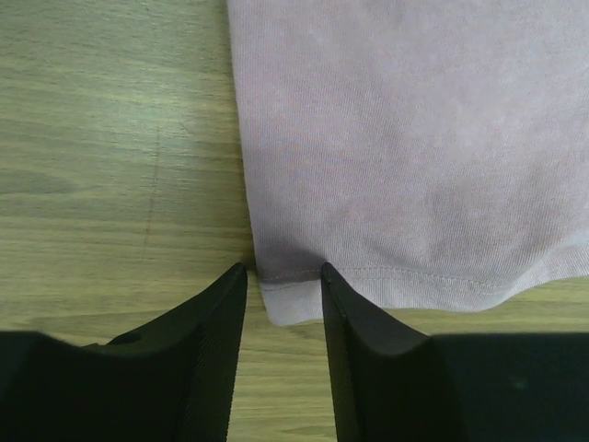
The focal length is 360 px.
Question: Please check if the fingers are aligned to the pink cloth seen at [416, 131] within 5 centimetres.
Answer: no

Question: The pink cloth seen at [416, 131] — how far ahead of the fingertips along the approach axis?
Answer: Around 2.4 centimetres to go.

